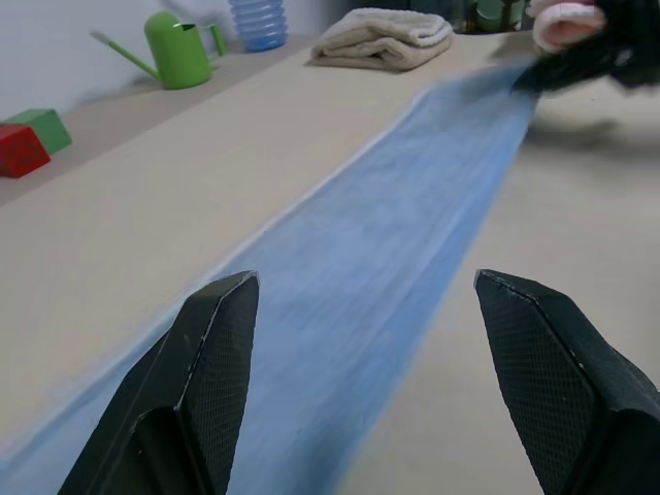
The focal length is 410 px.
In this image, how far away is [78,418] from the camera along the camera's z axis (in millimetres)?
171

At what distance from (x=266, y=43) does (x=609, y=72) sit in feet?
1.920

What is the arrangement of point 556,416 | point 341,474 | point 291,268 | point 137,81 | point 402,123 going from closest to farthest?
point 556,416, point 341,474, point 291,268, point 402,123, point 137,81

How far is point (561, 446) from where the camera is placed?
0.067 m

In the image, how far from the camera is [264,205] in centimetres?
28.8

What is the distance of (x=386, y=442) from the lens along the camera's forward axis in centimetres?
14.6

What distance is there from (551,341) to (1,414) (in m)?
0.221

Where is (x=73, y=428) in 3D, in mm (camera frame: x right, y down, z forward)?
(-107, 75, 167)

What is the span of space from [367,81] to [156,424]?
0.499 m

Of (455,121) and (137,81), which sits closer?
(455,121)

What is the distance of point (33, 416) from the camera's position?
0.574ft

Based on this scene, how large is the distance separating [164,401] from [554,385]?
63 mm

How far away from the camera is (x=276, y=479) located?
0.140 metres

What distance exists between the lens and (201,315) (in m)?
0.074

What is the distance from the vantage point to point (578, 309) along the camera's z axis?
0.242 ft

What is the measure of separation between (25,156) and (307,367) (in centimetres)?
40.5

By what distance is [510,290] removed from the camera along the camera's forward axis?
0.277 feet

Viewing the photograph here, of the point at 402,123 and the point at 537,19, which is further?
the point at 402,123

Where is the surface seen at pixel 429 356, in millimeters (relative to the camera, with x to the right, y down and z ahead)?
(42, 46, 173)

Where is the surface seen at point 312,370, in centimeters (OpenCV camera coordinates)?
(-0.7, 5.2, 17.3)

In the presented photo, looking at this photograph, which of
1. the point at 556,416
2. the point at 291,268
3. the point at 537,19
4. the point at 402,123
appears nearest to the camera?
the point at 556,416

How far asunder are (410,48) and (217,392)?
522mm

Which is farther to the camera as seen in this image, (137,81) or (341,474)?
(137,81)
